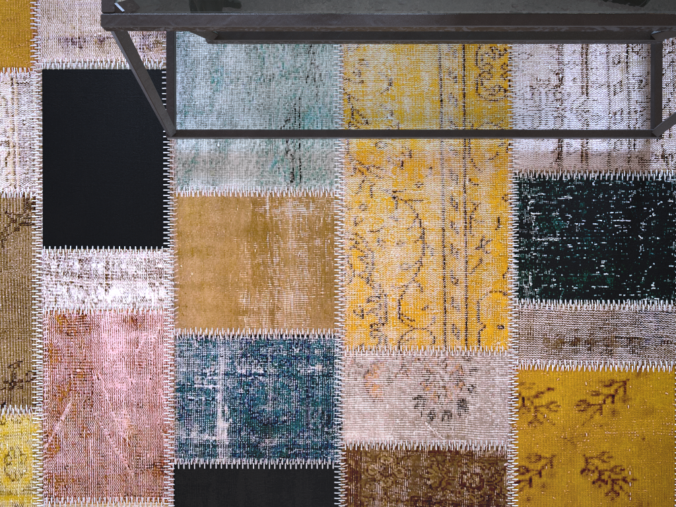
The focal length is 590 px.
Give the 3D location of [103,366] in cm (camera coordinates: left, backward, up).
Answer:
(41, -102, -19)

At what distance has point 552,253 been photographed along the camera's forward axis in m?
1.02

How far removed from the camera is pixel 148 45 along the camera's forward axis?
1017mm

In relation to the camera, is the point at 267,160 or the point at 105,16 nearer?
the point at 105,16

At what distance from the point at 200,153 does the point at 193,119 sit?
0.06 m

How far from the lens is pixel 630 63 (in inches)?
40.1

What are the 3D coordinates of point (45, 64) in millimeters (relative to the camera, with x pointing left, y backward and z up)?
(508, -1018, 335)

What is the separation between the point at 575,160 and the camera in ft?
3.34

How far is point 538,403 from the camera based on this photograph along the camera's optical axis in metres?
1.02

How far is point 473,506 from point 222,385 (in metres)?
0.49

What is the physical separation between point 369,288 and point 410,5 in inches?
20.2

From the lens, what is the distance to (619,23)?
0.62 m

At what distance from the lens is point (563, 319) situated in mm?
1021

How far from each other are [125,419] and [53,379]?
0.47 ft

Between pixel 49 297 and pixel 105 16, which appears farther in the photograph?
pixel 49 297

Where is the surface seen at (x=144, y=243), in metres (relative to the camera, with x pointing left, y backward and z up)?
(0.34, -1.02, 0.02)

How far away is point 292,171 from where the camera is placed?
1018mm

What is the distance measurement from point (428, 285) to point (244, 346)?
0.34 metres

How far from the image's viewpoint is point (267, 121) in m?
1.02

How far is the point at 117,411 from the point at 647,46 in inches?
44.1
